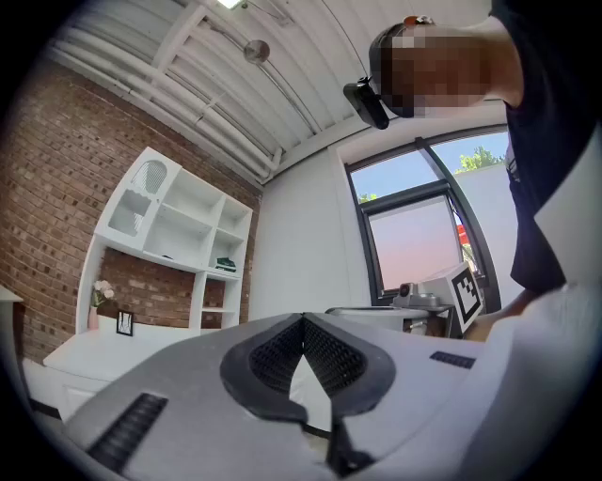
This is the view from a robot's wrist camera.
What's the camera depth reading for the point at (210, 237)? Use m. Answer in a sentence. The depth is 0.97m.
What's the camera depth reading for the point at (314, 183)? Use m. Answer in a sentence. The depth is 1.49m.
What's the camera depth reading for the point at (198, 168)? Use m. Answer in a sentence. The depth is 1.25m.
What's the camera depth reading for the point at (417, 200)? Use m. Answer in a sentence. The depth is 1.12m.
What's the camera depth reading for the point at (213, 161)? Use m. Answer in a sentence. The depth is 1.44m.
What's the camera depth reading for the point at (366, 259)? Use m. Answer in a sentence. The depth is 1.12m.
